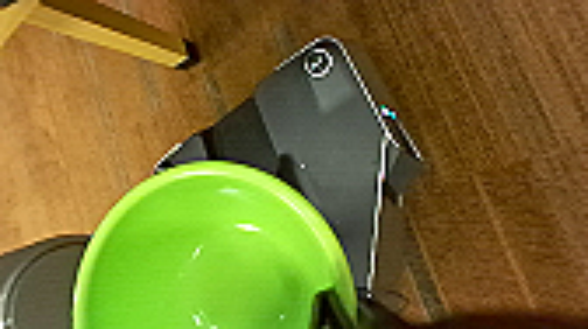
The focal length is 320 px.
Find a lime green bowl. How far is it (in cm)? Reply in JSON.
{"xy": [211, 253], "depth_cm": 17.6}
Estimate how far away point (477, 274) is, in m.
0.77
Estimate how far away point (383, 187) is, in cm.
57.0
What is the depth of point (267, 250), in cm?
17.1
